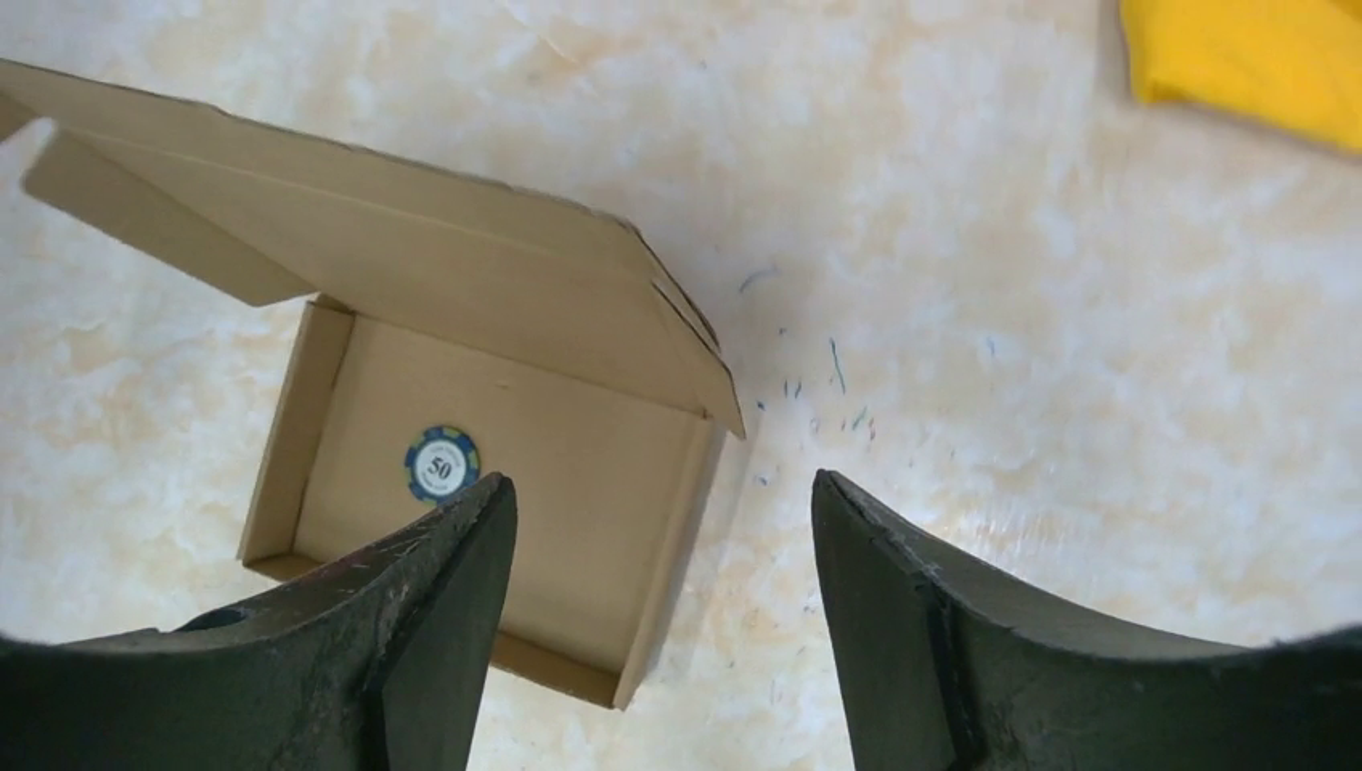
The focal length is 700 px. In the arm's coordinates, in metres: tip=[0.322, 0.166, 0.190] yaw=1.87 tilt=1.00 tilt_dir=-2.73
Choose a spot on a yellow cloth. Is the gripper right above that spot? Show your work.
Yellow cloth: at (1260, 57)
Spot straight below the gripper: (736, 478)
Gap right in the image: about 0.204 m
Gap up in the image: about 0.159 m
Image right, in the arm's axes = (cos(yaw), sin(yaw)) = (cos(1.87), sin(1.87)) = (-0.295, 0.956)
Image up, in the arm's axes = (-sin(yaw), cos(yaw)) = (-0.956, -0.295)
Move = gap right * image right + gap up * image up = 0.204 * (-0.295, 0.956) + 0.159 * (-0.956, -0.295) = (-0.212, 0.148) m
Target = tip + move = (0.322, 0.166) + (-0.212, 0.148) = (0.110, 0.314) m
Distance to move = sqrt((-0.212)^2 + 0.148^2) = 0.259 m
Lined up (within 0.02 m)? 0.259 >= 0.02, so no
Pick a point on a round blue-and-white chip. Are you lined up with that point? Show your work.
Round blue-and-white chip: at (442, 458)
Spot straight below the gripper: (736, 478)
Gap right in the image: about -0.147 m
Gap up in the image: about 0.010 m
Image right, in the arm's axes = (cos(yaw), sin(yaw)) = (cos(1.87), sin(1.87)) = (-0.295, 0.956)
Image up, in the arm's axes = (-sin(yaw), cos(yaw)) = (-0.956, -0.295)
Move = gap right * image right + gap up * image up = -0.147 * (-0.295, 0.956) + 0.010 * (-0.956, -0.295) = (0.034, -0.143) m
Target = tip + move = (0.322, 0.166) + (0.034, -0.143) = (0.356, 0.023) m
Distance to move = sqrt(0.034^2 + (-0.143)^2) = 0.147 m
Lined up (within 0.02 m)? 0.147 >= 0.02, so no
